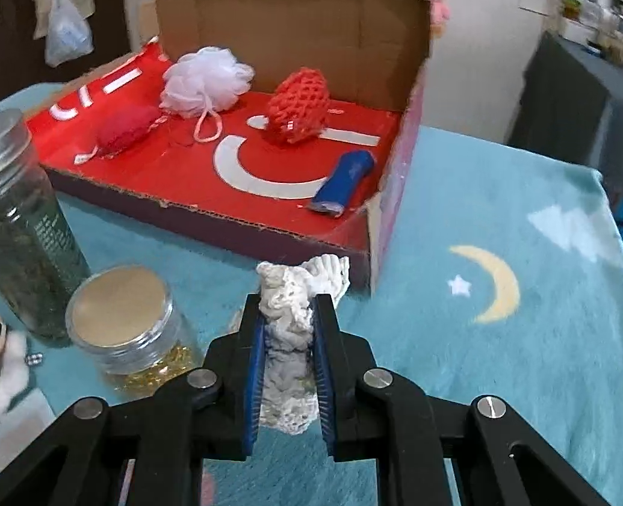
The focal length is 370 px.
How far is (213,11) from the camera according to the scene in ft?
1.208

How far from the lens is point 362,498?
134mm

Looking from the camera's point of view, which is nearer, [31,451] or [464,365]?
[31,451]

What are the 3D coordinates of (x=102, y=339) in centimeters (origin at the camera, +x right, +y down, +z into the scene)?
(-6.5, 2.9, 10.2)

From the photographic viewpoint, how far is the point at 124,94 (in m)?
0.376

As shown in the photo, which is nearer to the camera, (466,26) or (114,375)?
(114,375)

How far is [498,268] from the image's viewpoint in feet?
0.752

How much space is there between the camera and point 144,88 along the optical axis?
0.394 meters

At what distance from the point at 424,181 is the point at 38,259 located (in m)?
0.283

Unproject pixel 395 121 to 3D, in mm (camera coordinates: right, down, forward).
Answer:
(90, -137, 370)

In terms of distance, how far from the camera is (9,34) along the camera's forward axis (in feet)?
2.904

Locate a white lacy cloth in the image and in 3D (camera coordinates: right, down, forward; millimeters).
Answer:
[289, 308], at (-6, 16, 108)

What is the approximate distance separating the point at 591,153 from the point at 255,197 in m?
0.649

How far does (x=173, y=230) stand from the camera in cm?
24.5

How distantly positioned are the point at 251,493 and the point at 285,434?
0.032m

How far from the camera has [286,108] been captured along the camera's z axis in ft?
1.011

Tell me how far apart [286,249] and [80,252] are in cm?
11.7

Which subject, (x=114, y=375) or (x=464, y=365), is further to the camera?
(x=464, y=365)
